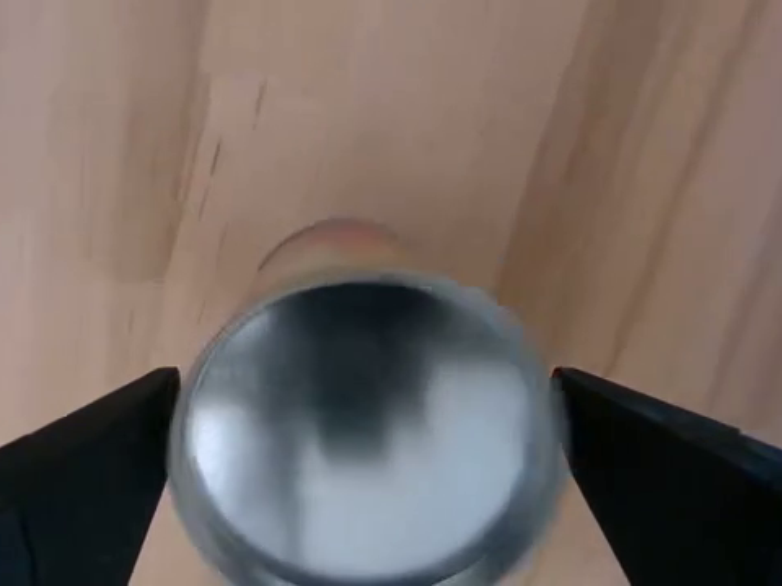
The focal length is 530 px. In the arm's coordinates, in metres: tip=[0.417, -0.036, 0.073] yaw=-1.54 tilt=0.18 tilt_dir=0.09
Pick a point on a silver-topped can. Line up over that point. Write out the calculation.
Silver-topped can: pixel (360, 427)
Spot straight below the gripper: (376, 387)
Gap right in the picture ≈ -0.005 m
Gap up in the picture ≈ 0.002 m
Picture right, in the arm's axes = (cos(yaw), sin(yaw)) = (cos(-1.54), sin(-1.54)) = (0.031, -1.000)
Picture up, in the arm's axes = (-sin(yaw), cos(yaw)) = (1.000, 0.031)
Move = gap right × picture right + gap up × picture up = -0.005 × (0.031, -1.000) + 0.002 × (1.000, 0.031) = (0.002, 0.005) m
Target = tip + move = (0.417, -0.036) + (0.002, 0.005) = (0.419, -0.031) m
Length of the move = √(0.002² + 0.005²) = 0.005 m
Already lined up (within 0.02 m)? 0.005 < 0.02, so yes
